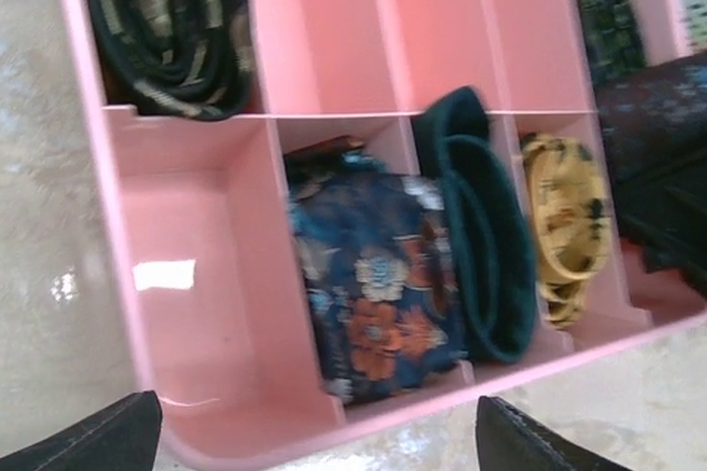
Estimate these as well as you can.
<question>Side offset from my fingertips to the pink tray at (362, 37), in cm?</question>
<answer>Right 1.6cm.</answer>
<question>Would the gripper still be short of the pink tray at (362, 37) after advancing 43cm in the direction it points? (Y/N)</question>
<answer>N.</answer>
